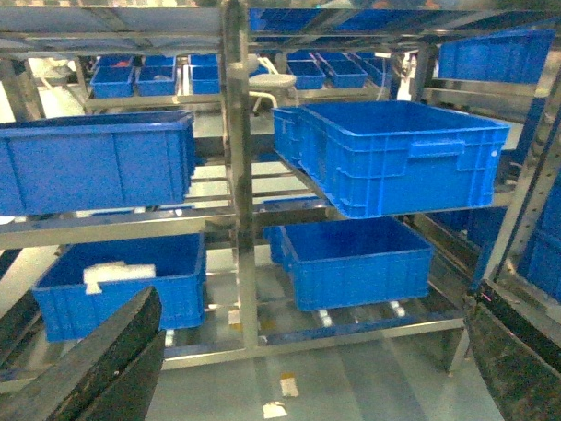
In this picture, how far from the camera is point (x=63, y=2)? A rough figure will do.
It's about 56 centimeters away.

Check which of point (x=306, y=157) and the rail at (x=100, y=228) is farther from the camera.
Point (x=306, y=157) is farther.

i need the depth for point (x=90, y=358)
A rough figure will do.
It's roughly 7 centimeters from the lens.

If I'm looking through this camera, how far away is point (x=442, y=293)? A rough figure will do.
Estimated at 121 centimeters.

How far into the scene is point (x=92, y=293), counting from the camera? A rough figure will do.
I'd say 95 centimeters.

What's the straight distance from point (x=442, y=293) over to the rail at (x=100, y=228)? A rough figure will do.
It's about 103 centimeters.

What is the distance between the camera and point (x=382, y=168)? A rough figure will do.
Point (x=382, y=168) sits about 66 centimeters away.

